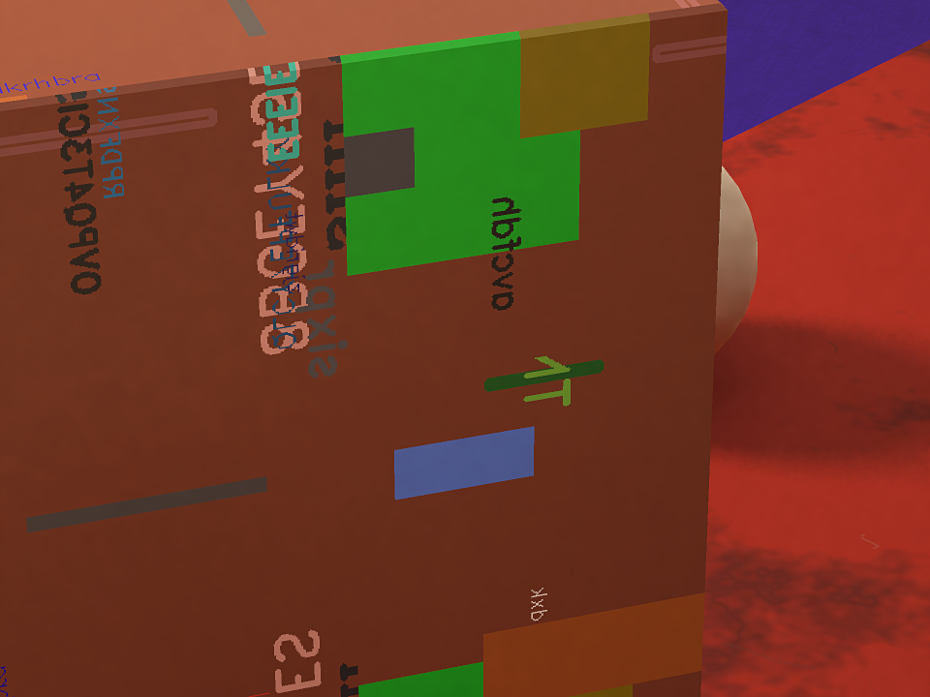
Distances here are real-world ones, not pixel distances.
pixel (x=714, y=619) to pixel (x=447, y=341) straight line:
21.3 centimetres
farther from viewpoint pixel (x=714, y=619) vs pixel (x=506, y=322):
pixel (x=714, y=619)
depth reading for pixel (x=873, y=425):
69.9 centimetres
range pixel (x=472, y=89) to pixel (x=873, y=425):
29.7 centimetres
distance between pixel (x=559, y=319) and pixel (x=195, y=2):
6.6 centimetres
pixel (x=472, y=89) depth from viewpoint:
42.0 centimetres
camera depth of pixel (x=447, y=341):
43.8 centimetres
